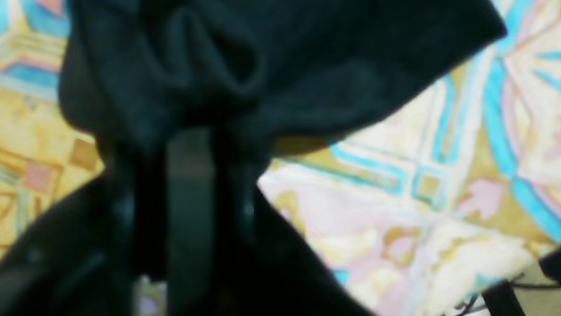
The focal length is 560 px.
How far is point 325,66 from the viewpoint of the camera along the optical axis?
14.5 cm

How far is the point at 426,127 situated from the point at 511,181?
0.028 m

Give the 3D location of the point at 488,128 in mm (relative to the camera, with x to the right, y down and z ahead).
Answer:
(54, -7, 162)

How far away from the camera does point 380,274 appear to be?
15.9cm

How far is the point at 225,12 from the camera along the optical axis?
0.133 metres

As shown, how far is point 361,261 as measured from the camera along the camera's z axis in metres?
0.158

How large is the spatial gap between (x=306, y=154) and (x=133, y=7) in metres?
0.059

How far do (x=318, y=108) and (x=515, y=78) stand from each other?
5.6cm

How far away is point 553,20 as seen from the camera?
0.535 ft

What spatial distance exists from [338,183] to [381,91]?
0.087 feet

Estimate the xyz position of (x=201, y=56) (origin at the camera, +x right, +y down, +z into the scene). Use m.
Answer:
(-0.018, -0.022, 0.124)

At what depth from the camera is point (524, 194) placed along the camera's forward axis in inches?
6.49

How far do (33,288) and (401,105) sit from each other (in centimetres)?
10.8

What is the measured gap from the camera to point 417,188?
160mm

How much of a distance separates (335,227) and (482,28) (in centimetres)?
6.2

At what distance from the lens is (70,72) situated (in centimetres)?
13.8

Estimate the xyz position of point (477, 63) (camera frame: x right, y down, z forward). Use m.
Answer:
(0.050, -0.024, 0.160)

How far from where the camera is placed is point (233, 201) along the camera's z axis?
0.094 meters
